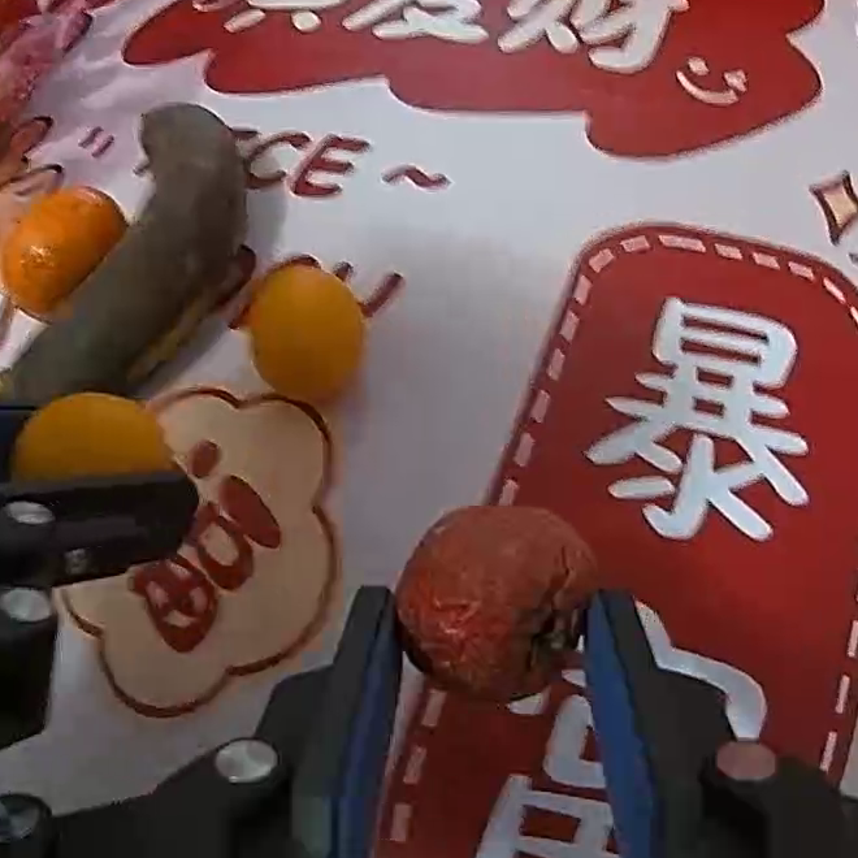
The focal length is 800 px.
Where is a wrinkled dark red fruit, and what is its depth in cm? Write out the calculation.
Location: (492, 589)
Endpoints: (457, 690), (526, 507)
Apparent size = √((526 − 457)² + (690 − 507)²) = 196 px
Actual size ≈ 3.0 cm
Distance = focal length × actual size ÷ apparent size = 800 × 3.0 ÷ 196 = 12.2 cm
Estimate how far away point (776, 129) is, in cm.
25.6
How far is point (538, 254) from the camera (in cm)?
23.1
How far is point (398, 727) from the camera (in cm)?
16.2
